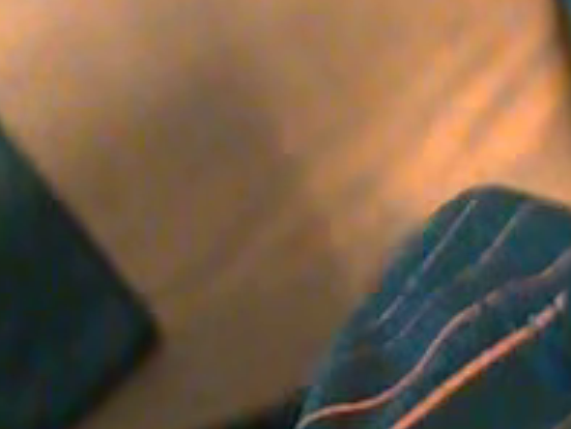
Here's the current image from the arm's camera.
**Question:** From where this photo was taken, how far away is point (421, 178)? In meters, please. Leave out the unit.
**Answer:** 0.419

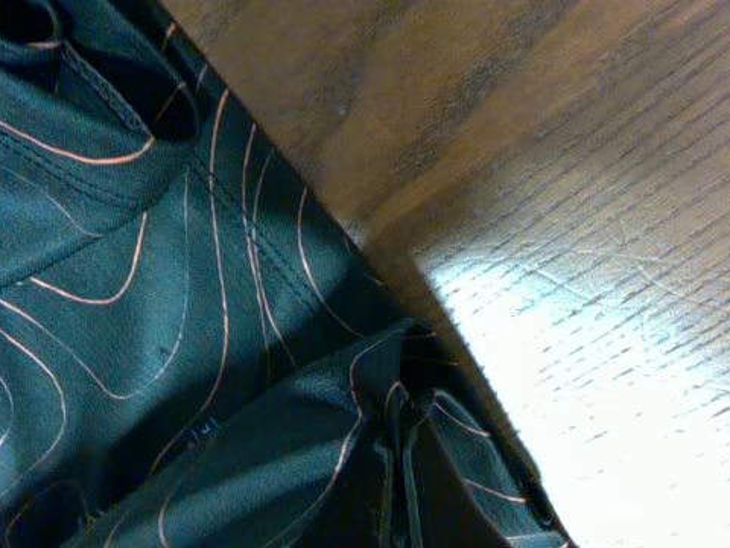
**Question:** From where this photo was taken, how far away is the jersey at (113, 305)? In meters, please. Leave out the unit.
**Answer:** 0.135

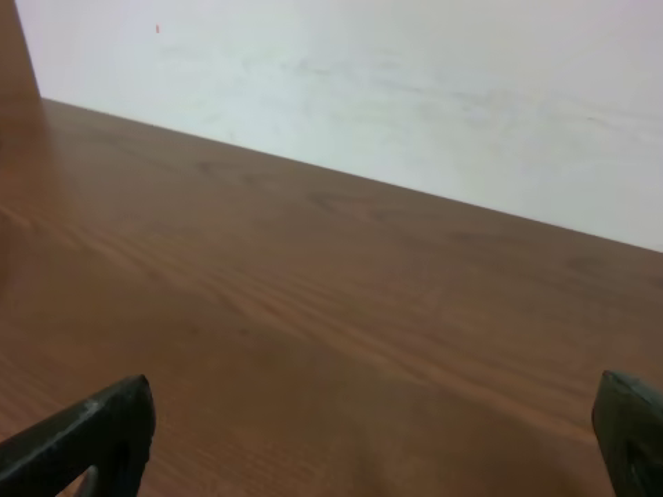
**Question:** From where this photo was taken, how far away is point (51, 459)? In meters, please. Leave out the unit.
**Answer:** 0.072

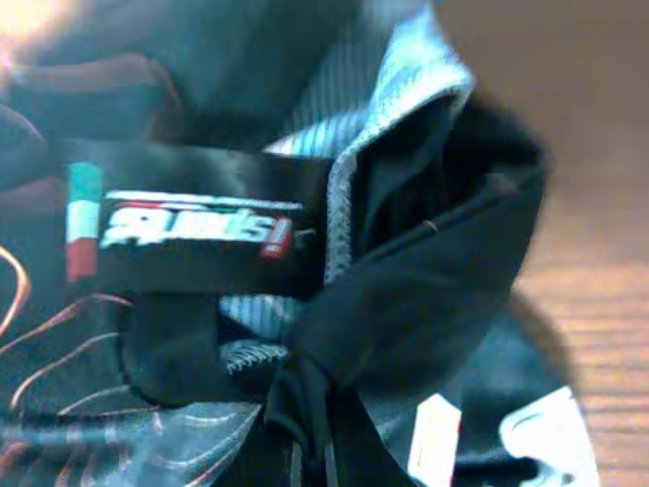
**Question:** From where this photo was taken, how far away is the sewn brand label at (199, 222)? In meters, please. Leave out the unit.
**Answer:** 0.134

